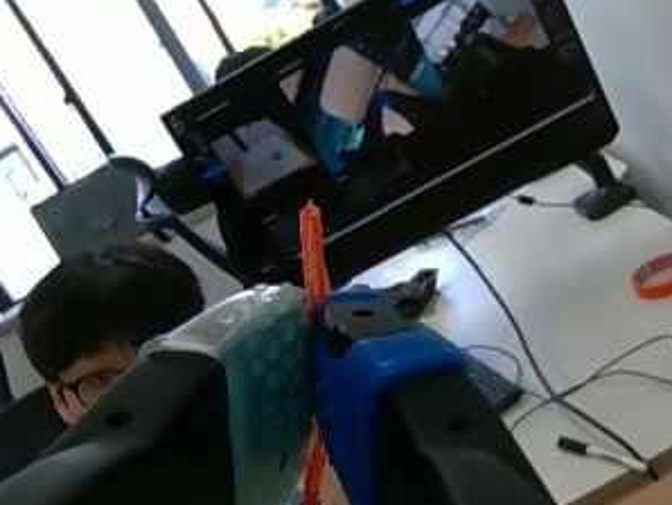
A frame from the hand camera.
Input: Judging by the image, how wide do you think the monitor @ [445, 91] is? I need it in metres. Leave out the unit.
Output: 0.36
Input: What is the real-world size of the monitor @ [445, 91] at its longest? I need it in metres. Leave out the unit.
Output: 0.61
